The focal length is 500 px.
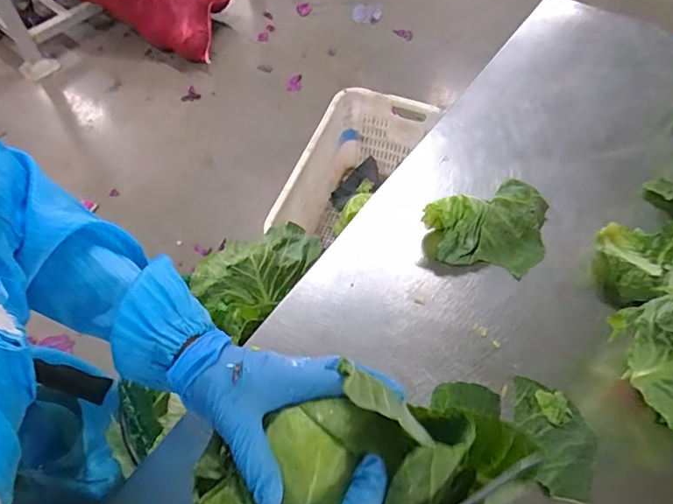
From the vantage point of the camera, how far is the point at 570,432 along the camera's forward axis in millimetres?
463

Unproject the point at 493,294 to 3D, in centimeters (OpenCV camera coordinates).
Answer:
(17.0, 4.7, 54.5)

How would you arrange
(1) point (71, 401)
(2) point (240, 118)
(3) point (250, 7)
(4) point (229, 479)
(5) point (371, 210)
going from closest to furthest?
1. (4) point (229, 479)
2. (1) point (71, 401)
3. (5) point (371, 210)
4. (2) point (240, 118)
5. (3) point (250, 7)

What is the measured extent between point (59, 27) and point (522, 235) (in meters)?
2.19

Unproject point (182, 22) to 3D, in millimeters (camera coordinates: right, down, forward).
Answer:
(-590, -877, 1929)

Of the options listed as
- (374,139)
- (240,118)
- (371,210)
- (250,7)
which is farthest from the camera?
(250,7)

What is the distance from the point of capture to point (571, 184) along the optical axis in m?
0.64

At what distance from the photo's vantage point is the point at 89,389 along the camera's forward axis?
545mm

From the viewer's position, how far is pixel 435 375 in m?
0.49

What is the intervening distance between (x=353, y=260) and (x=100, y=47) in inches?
81.46

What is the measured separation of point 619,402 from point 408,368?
0.683ft

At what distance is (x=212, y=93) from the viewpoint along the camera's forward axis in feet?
6.43

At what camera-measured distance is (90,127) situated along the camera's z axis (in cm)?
188.2

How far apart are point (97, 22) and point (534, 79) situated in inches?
82.23

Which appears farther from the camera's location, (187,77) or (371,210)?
(187,77)

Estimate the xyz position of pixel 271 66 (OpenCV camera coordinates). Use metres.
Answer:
(-0.272, -0.766, 2.085)

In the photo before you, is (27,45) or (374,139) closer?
(374,139)

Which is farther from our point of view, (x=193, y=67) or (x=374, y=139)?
(x=193, y=67)

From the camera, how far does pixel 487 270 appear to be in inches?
22.04

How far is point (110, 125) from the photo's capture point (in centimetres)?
187.4

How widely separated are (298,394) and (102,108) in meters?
1.91

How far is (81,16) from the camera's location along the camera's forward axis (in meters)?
2.18

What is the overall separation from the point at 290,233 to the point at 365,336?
0.27m
